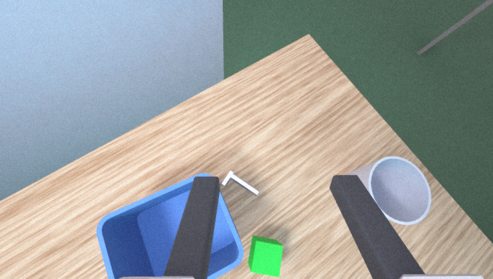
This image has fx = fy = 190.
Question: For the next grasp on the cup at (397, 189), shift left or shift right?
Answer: right

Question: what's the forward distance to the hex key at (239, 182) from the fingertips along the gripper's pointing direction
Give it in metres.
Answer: 0.131

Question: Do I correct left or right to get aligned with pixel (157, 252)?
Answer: left

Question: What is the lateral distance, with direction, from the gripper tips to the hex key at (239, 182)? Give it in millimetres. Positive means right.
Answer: -26

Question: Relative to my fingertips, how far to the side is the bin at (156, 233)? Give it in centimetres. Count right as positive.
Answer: -13.9

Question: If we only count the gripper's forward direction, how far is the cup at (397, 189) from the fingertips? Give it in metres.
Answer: 0.110

